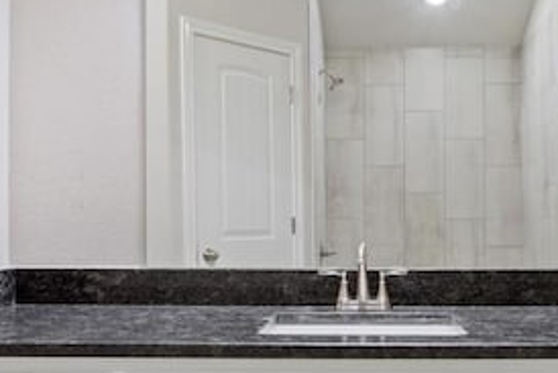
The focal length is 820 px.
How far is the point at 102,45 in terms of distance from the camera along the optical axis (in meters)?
2.12

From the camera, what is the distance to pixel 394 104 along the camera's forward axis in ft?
6.67

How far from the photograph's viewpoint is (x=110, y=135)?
6.93 feet

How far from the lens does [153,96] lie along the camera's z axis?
210 centimetres

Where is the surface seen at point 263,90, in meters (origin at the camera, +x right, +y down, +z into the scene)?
(-0.03, -0.24, 2.07)

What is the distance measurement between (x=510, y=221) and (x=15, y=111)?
1268 mm

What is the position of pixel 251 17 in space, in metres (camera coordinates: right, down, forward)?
(-0.07, -0.42, 2.09)

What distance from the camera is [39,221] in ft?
6.95

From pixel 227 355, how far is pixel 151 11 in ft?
3.40

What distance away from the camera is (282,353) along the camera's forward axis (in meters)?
1.39

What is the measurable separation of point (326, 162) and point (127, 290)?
591 millimetres

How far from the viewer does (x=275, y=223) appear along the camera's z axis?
2.05 meters

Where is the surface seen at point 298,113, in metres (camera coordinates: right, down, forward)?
(0.05, -0.18, 2.06)

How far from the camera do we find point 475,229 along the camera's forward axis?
199 cm

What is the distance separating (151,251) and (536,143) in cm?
100

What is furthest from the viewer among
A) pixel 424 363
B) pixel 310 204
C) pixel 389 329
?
pixel 310 204

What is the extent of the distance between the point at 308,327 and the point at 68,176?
0.76 m

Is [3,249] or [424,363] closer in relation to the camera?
[424,363]

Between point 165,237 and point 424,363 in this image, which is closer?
point 424,363

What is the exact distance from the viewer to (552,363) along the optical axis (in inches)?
53.2

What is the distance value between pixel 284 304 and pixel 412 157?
0.48 m

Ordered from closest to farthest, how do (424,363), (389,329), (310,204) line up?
(424,363), (389,329), (310,204)

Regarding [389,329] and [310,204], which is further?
[310,204]
